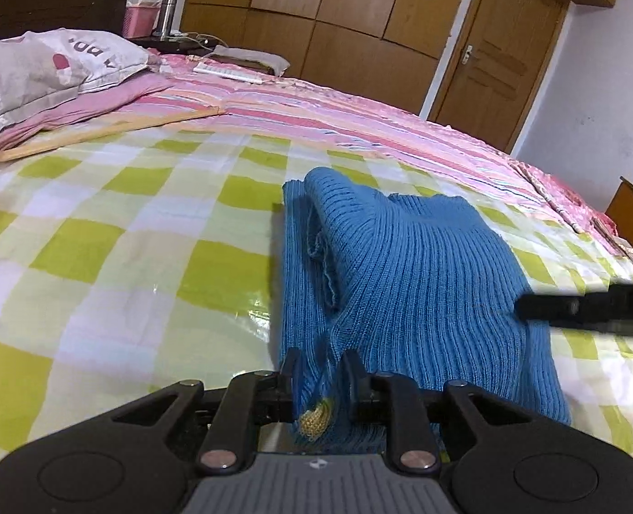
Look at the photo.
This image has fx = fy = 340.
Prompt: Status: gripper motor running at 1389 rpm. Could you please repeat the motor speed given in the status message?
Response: The motor speed given is 1389 rpm.

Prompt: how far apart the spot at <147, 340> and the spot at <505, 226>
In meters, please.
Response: 0.453

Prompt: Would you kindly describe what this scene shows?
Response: A folded blue ribbed knit item sits on a bed covered with a checked sheet, with a black gripper in front of it. Behind it are a pink striped cloth and a pillow, with brown panelling and a door in the background.

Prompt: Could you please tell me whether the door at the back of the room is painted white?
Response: The door is actually brown rather than white.

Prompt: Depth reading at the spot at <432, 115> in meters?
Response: 2.596

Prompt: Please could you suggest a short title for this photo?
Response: Gripper Beside Folded Knitwear on a Bed

